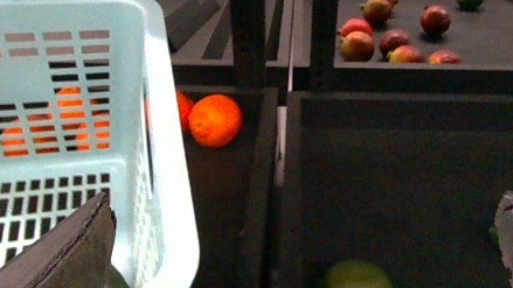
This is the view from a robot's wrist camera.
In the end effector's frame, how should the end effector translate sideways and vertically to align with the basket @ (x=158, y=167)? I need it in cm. To line the gripper up with the basket @ (x=158, y=167) in its own frame, it should move 6.5 cm left and 9.8 cm down.
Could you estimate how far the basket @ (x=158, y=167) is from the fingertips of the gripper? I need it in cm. Right now, the basket @ (x=158, y=167) is 18.1 cm from the gripper tips.
